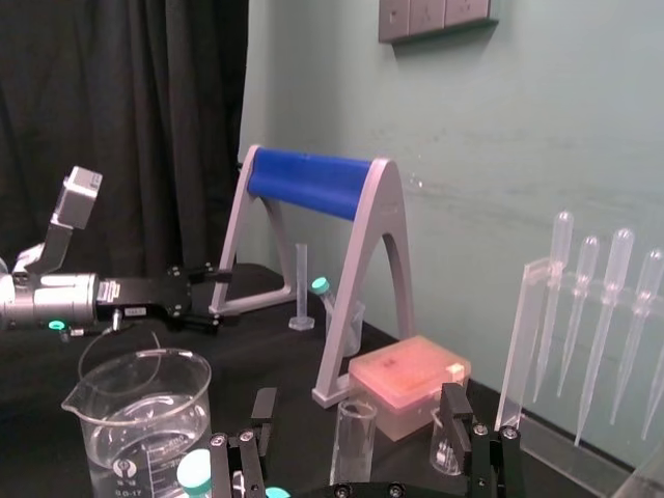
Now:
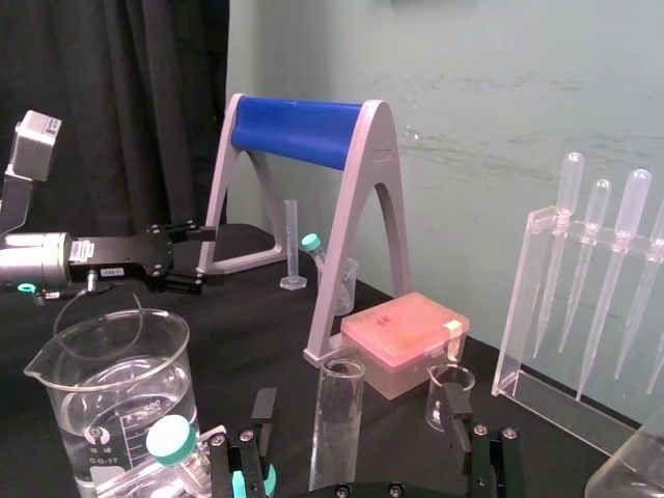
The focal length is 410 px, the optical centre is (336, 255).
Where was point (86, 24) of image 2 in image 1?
[115, 77]
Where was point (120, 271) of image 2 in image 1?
[143, 311]
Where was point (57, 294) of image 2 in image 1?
[81, 331]
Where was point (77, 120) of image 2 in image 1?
[99, 162]
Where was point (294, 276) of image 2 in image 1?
[302, 317]
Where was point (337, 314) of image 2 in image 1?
[345, 356]
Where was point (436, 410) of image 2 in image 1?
[439, 452]
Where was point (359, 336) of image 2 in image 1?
[366, 377]
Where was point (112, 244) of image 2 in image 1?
[136, 285]
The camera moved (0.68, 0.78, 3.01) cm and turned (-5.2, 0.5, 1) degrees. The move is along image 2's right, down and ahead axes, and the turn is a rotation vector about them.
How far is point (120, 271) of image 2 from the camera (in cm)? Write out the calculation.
Same point in image 1: (143, 311)
Lens distortion: small
Corrected for the turn = (143, 311) rotated by (5.2, -0.5, -1) degrees = (141, 277)
Disparity in x = 141 − 120 = 21 px
Pixels from centre = 141 − 336 = -195 px
Depth = (focal length × move right − pixels from centre × move ahead) ÷ disparity = (410 × 0.68 − (-195) × 3.01) ÷ 21 = (278.8 − (-586.95)) ÷ 21 = 865.75 ÷ 21 = 41.2 cm
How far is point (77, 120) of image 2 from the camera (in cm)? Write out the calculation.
Same point in image 1: (99, 162)
Lens distortion: small
Corrected for the turn = (99, 162) rotated by (5.2, -0.5, -1) degrees = (86, 126)
Disparity in x = 86 − 77 = 9 px, too small to triangulate
Depth by eye ≈ 104.4 cm
